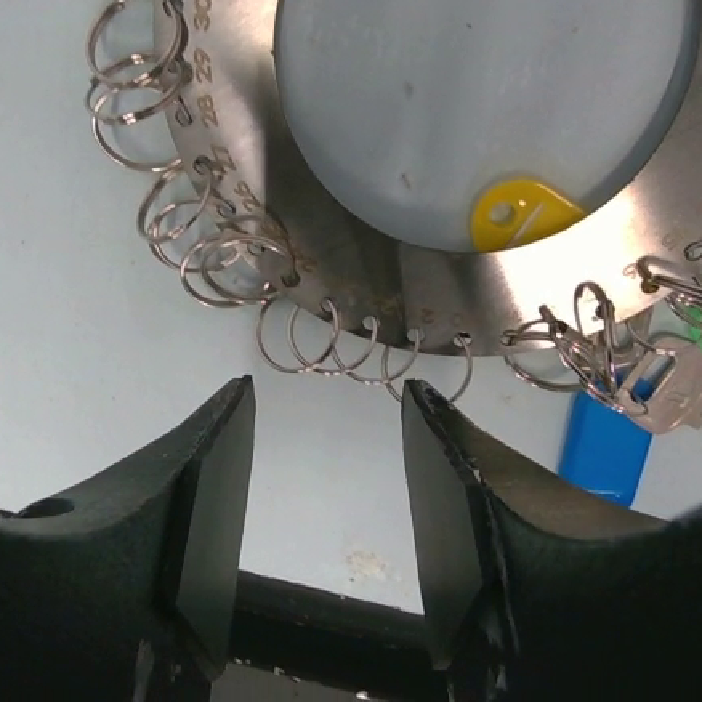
**If we only count the gripper's forward direction, how far is the yellow tag from the fingertips?**
3.3 cm

**For alignment with the yellow tag, what lateral step should the arm take?**
4.6 cm right

**how far from the key at <686, 398> are the gripper tips right now**
9.7 cm

